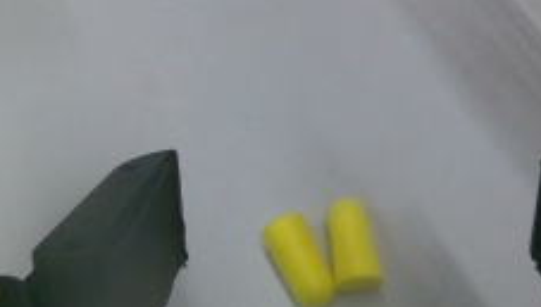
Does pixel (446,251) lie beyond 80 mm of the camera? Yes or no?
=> Yes
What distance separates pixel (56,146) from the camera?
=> Roughly 177 mm
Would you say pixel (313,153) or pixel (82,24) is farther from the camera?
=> Pixel (82,24)
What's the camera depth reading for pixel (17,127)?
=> Roughly 184 mm
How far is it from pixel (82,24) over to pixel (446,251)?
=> Roughly 155 mm
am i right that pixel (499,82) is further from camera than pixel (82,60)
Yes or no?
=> No
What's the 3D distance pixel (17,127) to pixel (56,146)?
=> Roughly 18 mm
